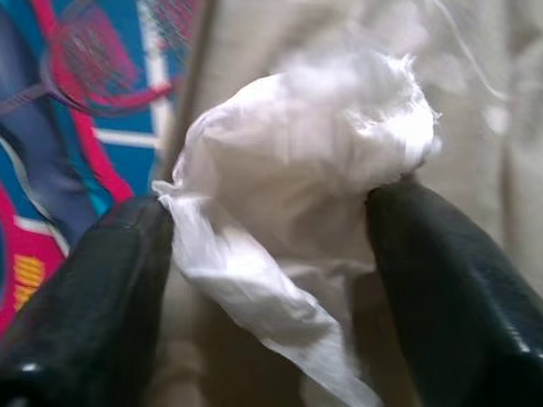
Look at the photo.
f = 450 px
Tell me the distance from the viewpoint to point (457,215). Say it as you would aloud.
nine centimetres
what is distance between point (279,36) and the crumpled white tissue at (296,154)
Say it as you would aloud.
five centimetres
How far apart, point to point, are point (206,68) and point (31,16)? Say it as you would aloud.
five centimetres
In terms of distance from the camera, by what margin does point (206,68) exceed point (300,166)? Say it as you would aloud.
three centimetres
